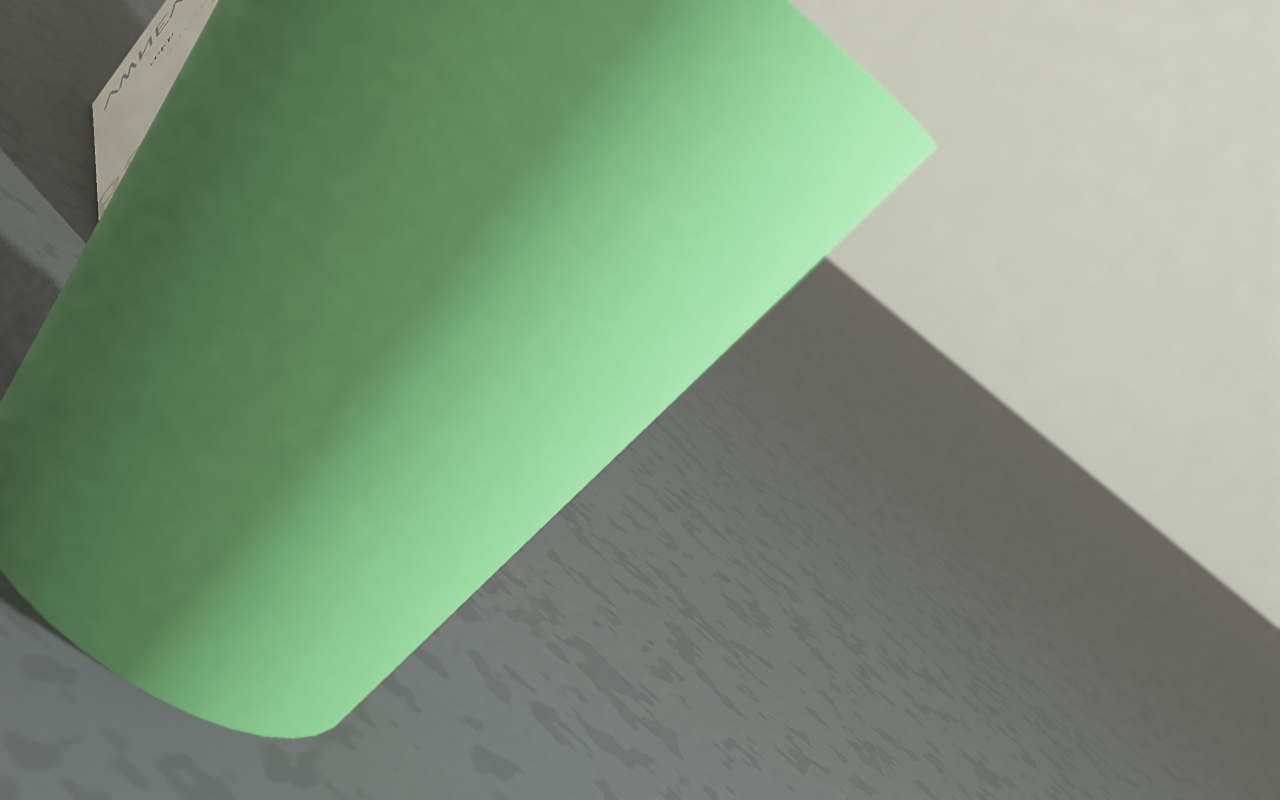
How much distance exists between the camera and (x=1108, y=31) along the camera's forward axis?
2796mm

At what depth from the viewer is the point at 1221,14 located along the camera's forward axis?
2.756 meters

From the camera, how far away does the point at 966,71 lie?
9.347ft

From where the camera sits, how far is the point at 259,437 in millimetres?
171

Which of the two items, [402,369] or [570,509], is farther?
[570,509]

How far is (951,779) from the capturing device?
393 millimetres

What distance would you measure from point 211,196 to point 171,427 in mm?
24

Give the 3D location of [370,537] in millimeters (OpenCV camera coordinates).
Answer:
(-29, 15, 177)

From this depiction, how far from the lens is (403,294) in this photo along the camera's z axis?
0.542ft

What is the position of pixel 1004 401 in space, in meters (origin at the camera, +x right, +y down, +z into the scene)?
(0.631, 0.003, 2.856)

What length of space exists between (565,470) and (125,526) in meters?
0.048

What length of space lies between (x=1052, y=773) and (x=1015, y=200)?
2.459 m

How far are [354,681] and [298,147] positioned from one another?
2.56 inches

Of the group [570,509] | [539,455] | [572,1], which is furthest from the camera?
[570,509]

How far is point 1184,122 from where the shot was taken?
2775mm

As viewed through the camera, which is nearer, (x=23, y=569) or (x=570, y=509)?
(x=23, y=569)

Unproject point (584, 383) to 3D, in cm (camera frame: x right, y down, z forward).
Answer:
(-0.6, -0.2, 17.5)

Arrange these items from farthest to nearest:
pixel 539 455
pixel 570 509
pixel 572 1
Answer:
pixel 570 509 > pixel 539 455 > pixel 572 1

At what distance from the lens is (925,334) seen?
2881 millimetres

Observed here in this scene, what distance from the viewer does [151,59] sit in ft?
1.135

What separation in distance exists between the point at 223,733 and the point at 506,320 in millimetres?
59

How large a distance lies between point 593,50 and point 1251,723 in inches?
38.52
